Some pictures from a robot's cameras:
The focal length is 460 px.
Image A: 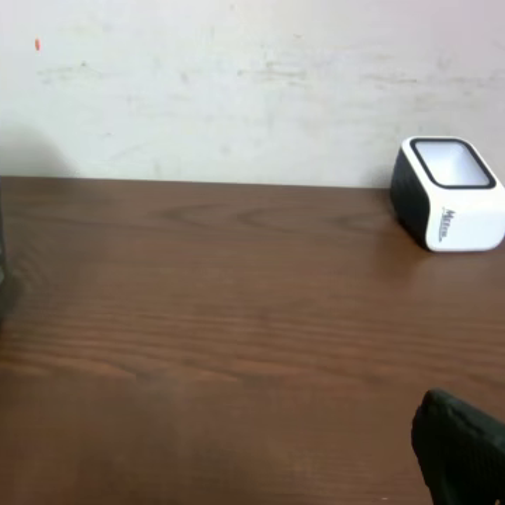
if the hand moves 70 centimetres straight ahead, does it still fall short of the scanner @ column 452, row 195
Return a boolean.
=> False
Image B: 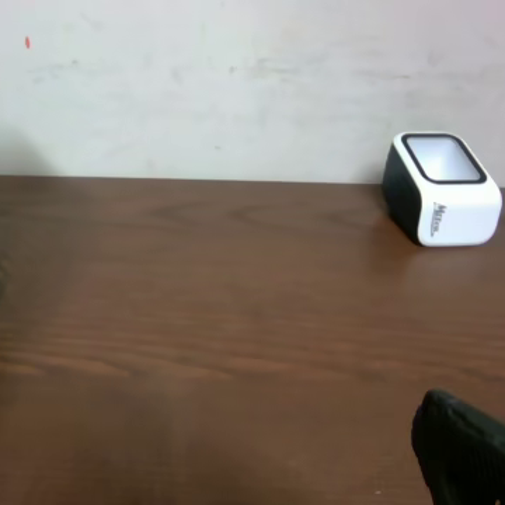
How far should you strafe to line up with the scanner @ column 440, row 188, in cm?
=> 23.9 centimetres to the right.
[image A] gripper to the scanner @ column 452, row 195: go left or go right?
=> Right.
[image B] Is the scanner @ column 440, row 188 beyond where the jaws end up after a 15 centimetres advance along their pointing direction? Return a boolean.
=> True
